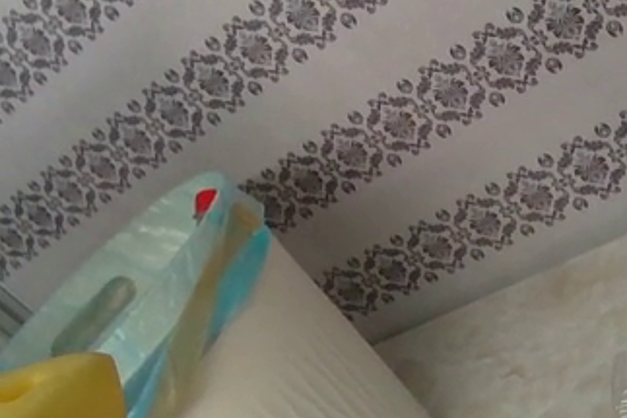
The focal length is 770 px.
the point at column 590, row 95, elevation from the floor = 13 cm
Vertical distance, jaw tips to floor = 37 cm
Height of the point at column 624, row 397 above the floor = 5 cm
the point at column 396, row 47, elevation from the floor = 26 cm
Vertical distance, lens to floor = 42 cm
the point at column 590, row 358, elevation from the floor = 0 cm
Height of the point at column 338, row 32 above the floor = 30 cm
